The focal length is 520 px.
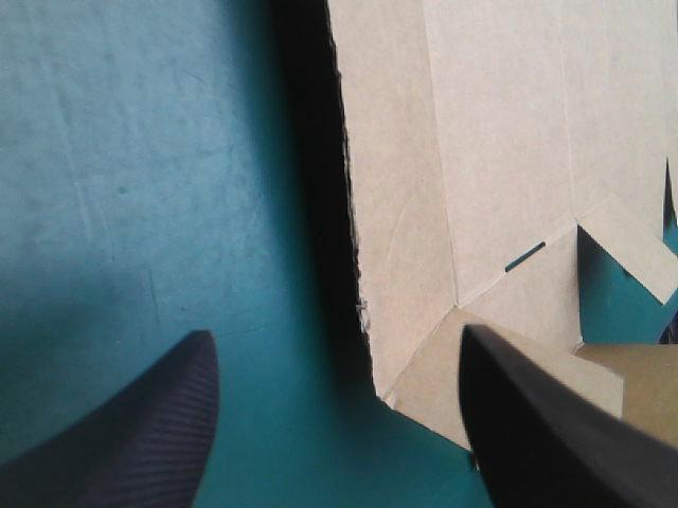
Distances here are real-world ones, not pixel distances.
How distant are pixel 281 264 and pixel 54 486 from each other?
0.142 metres

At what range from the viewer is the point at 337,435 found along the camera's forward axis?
0.744 feet

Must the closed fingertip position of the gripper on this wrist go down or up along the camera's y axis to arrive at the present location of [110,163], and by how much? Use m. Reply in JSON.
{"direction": "up", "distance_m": 0.051}

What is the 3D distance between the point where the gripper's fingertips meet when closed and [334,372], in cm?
10.9

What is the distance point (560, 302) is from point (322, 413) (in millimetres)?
240

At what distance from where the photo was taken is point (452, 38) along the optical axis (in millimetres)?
279

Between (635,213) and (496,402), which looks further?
(635,213)

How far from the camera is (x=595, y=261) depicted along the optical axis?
436 mm

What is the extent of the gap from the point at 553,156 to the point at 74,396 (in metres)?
0.335

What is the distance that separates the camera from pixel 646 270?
40.4cm

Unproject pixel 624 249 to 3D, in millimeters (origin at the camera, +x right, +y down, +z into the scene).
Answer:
(225, 17, 412)

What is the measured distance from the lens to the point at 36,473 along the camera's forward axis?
66mm

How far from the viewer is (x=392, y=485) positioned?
254 mm

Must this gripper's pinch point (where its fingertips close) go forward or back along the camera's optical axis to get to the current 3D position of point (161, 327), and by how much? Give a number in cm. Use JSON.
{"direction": "forward", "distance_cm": 4.9}

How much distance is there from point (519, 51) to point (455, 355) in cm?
20.3

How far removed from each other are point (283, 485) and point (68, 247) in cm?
12.4

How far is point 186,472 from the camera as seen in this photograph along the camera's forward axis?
9.8cm

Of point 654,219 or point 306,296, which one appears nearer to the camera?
point 306,296

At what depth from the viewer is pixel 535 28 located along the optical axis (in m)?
0.350

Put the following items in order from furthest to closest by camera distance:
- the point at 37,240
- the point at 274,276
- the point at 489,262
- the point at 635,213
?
the point at 635,213
the point at 489,262
the point at 274,276
the point at 37,240

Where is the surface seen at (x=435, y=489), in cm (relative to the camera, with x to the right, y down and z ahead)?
(5.3, 13.9, 28.0)

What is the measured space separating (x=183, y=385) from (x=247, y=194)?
10.5 cm

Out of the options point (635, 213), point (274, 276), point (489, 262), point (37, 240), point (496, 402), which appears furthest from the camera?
point (635, 213)

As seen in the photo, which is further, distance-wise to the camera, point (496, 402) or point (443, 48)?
point (443, 48)

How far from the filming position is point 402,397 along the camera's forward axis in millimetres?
212

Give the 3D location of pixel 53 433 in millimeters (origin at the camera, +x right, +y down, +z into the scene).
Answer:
(-78, 57, 147)

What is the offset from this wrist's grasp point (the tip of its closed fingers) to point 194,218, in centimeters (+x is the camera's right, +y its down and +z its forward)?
(-4.9, -3.5, 5.6)
